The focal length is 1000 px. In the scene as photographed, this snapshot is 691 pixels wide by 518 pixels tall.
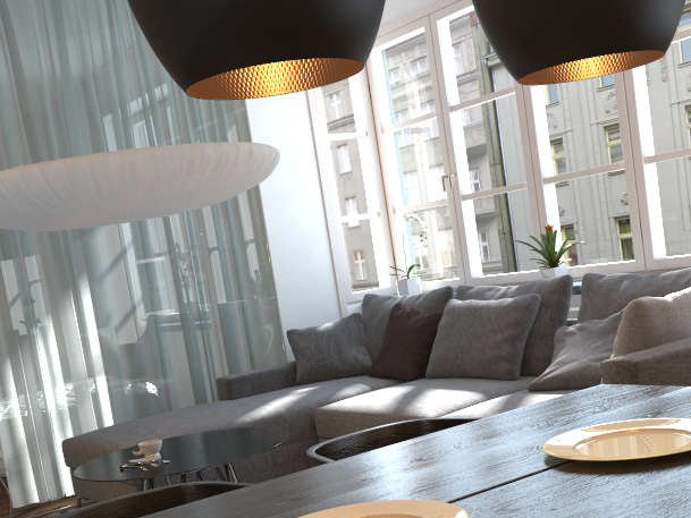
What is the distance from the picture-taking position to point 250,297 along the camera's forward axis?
6.17 metres

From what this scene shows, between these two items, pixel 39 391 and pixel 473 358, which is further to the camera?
pixel 39 391

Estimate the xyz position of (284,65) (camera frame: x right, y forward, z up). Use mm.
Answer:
(-103, 1733, 321)

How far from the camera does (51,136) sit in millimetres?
5579

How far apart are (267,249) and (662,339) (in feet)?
10.4

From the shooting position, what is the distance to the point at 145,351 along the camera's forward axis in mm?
5760

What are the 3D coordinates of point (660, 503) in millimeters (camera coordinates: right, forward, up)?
(493, 1532, -381)

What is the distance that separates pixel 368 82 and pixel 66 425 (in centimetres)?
299

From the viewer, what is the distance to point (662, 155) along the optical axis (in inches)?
195

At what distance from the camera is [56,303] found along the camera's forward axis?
5.50m

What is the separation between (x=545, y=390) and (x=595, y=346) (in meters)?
0.28

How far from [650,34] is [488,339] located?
3.13 meters

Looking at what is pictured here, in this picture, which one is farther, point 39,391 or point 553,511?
point 39,391

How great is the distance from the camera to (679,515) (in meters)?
1.46

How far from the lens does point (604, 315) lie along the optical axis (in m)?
4.44

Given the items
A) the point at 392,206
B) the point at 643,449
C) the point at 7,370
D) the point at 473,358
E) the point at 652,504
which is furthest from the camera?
the point at 392,206

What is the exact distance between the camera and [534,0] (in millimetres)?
1814

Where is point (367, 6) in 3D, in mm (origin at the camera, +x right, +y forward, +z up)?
(31, 1480, 355)

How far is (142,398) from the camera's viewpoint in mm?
5722

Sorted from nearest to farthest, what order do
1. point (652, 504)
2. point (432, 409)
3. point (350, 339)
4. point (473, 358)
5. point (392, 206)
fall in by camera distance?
point (652, 504) → point (432, 409) → point (473, 358) → point (350, 339) → point (392, 206)

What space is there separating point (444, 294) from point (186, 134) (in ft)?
5.95

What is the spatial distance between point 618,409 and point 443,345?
9.14 ft

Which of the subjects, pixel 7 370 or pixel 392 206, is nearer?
pixel 7 370
